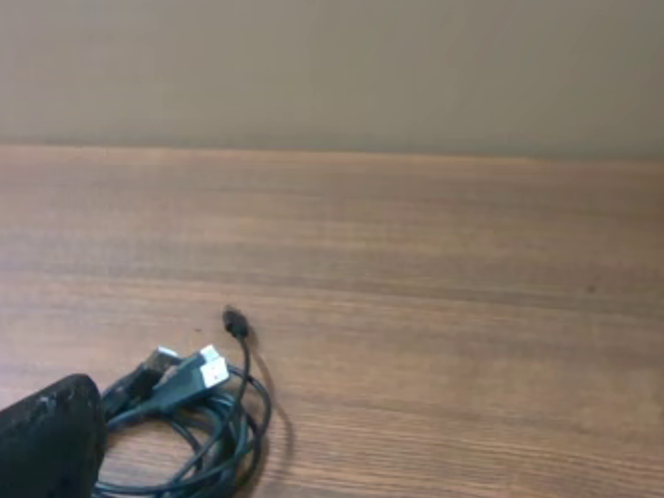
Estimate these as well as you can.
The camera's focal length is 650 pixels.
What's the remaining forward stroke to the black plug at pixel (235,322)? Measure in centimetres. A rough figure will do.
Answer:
25
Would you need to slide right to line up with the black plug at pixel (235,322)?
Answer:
no
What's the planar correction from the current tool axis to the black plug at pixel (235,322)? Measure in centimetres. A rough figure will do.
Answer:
left 12, down 18
